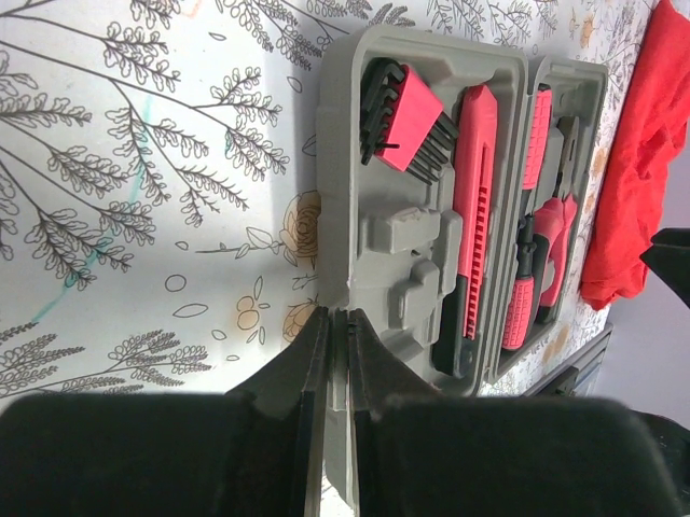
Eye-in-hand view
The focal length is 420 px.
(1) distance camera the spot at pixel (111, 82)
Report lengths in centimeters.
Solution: 10.1
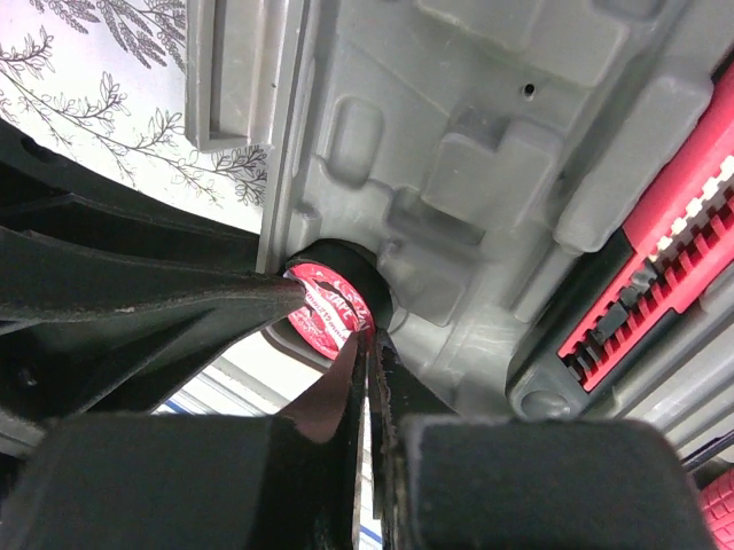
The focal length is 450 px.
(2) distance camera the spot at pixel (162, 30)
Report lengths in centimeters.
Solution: 12.6
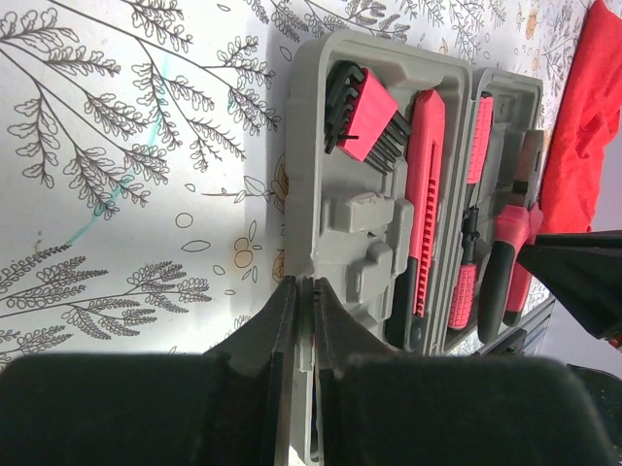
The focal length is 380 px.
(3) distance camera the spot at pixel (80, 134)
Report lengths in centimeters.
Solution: 10.4
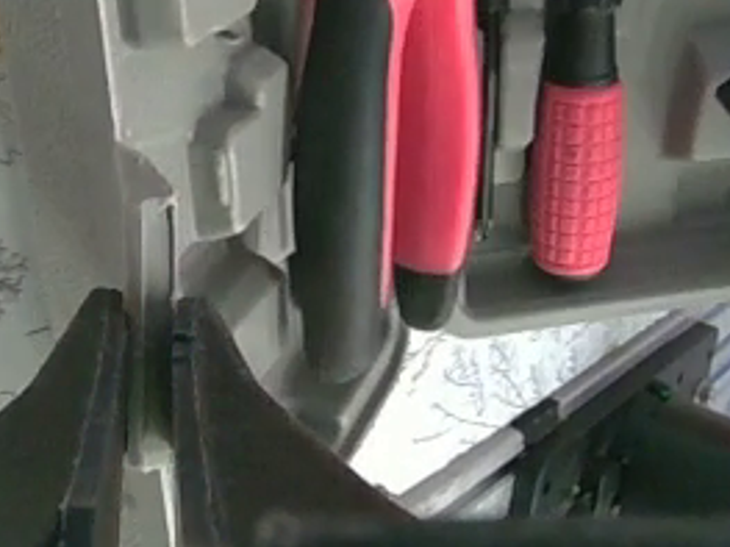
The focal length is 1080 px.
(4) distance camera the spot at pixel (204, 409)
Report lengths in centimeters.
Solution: 9.9
